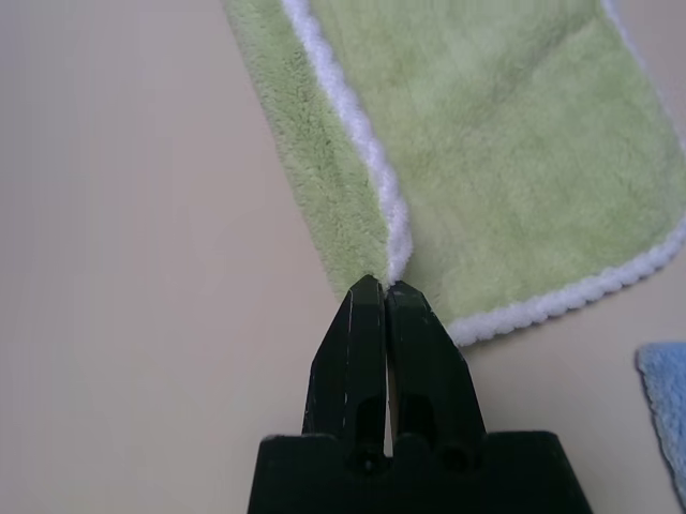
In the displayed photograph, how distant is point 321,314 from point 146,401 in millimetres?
84

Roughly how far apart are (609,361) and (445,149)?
125 millimetres

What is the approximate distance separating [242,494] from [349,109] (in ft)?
0.533

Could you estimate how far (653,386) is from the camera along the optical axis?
0.189 m

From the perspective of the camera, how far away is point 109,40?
0.712 feet

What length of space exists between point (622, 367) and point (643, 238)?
61 mm

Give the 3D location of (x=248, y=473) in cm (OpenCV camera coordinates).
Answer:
(-3.7, 9.0, 17.7)

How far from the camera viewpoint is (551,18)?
217mm

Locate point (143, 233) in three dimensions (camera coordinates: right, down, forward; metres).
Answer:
(-0.090, -0.012, 0.196)

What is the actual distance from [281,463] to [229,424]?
0.130 meters

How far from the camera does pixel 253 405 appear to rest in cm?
18.2

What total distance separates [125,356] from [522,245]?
0.583 ft

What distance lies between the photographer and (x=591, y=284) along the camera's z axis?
179 mm

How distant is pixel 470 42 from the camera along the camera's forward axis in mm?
208

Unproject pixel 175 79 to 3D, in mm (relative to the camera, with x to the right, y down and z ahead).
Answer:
(-83, -92, 214)

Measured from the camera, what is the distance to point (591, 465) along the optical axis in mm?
184

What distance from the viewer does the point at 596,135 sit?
0.200 meters

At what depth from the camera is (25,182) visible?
19.8 cm
